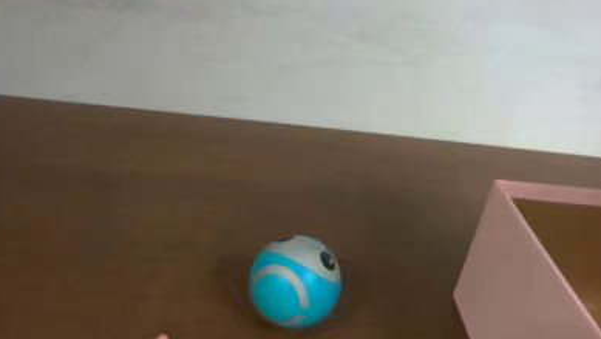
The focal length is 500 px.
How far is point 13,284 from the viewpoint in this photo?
33.5cm

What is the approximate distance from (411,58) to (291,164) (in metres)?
0.201

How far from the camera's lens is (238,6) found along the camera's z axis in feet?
1.861

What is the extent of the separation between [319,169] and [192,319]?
0.244m

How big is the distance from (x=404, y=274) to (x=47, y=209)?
0.291 meters

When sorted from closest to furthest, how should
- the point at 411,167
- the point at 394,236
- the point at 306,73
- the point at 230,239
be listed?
the point at 230,239, the point at 394,236, the point at 411,167, the point at 306,73

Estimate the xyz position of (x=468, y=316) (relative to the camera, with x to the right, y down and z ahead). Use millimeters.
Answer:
(117, 102, 336)

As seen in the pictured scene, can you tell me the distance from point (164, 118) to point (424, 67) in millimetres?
313

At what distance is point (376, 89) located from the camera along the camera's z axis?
24.14 inches

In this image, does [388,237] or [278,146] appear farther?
[278,146]

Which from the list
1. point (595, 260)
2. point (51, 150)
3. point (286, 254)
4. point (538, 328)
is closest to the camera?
point (538, 328)

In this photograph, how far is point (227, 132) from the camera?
1.921 feet

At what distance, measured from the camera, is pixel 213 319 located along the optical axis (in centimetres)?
32.5

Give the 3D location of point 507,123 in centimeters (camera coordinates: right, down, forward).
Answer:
(26.8, -6.0, 63.7)

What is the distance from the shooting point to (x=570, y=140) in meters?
0.650

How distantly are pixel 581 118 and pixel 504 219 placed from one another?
42.5 cm

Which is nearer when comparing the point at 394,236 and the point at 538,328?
the point at 538,328

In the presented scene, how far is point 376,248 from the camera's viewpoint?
0.413 meters

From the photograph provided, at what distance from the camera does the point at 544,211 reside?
31.6cm

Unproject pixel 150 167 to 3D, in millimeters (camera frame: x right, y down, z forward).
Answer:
(-143, -1, 492)

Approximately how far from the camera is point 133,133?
553mm

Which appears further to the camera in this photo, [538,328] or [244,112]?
[244,112]

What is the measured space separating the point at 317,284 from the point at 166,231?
0.161m
